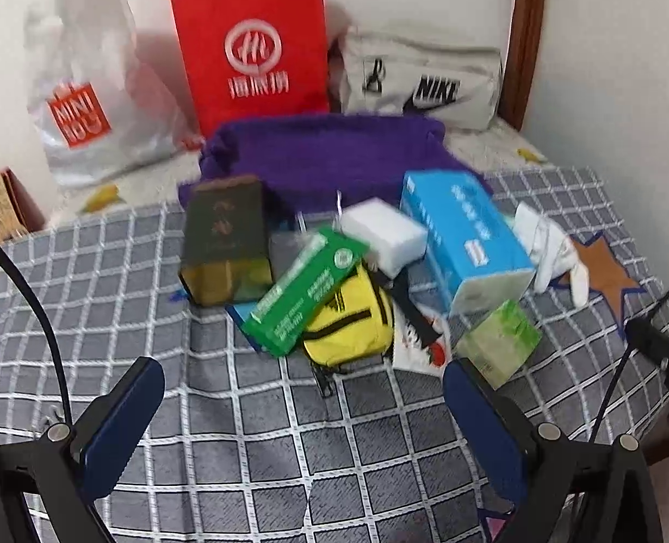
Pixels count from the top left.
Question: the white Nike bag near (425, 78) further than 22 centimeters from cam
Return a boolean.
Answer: True

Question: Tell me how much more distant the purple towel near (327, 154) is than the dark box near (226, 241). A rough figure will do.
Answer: 20 centimeters

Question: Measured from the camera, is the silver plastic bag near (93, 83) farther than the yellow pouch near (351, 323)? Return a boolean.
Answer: True

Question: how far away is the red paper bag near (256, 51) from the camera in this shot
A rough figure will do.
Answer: 42 centimeters

